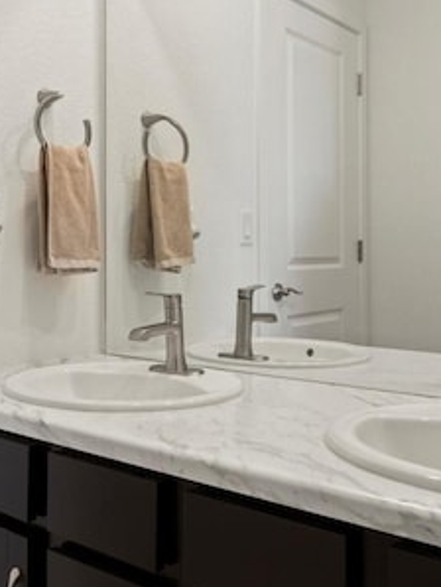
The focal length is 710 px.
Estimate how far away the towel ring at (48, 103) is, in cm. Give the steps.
Edge pixels: (33, 121), (91, 121)
True size ≈ 14.2 cm
Apparent size = 91 - 33 = 58 px
Distance = focal length · true size / apparent size = 710 · 14.2 / 58 = 173.8 cm
